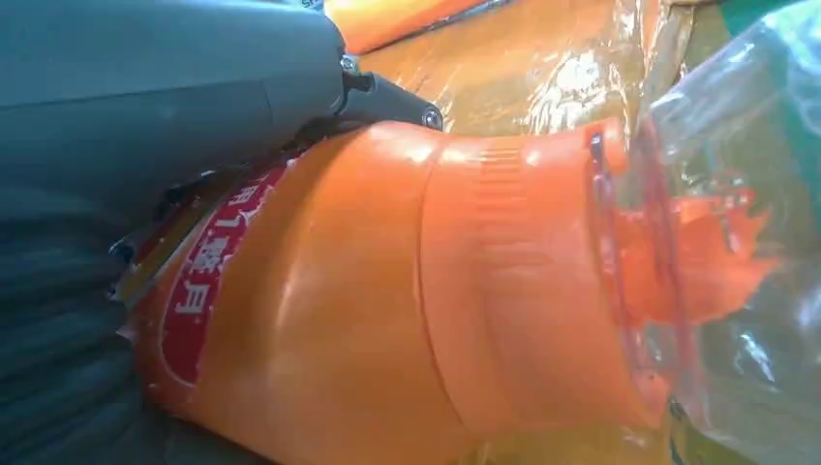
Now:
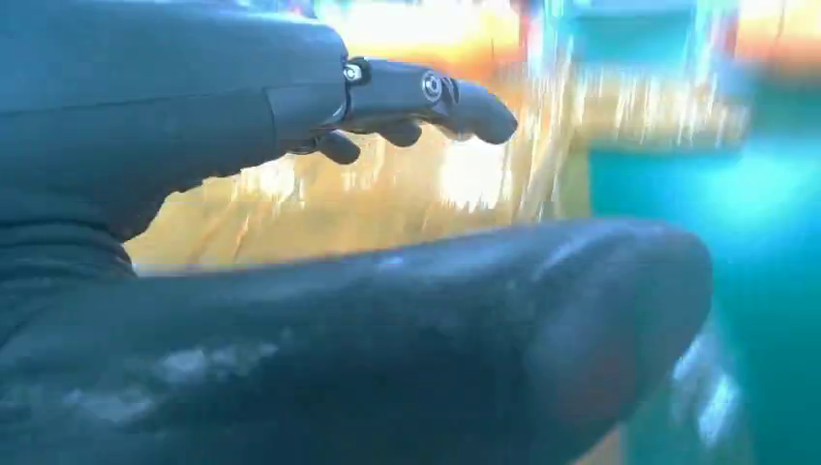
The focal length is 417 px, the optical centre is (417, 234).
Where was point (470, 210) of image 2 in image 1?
[565, 120]
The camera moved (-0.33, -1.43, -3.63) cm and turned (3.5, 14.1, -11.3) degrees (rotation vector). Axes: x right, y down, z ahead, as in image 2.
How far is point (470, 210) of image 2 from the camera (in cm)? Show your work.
Match in image 1: (565, 120)
Lens distortion: small
Without the rotation = (565, 120) rotated by (-3.5, -14.1, 11.3) degrees = (472, 172)
Parallax in y = 172 − 210 = -38 px
Pixels from centre = 172 − 234 = -62 px
Depth = (focal length × move down − pixels from centre × move ahead) ÷ parallax = (417 × (-1.43) − (-62) × (-3.63)) ÷ (-38) = (-596.31 − 225.06) ÷ (-38) = -821.37 ÷ (-38) = 21.6 cm
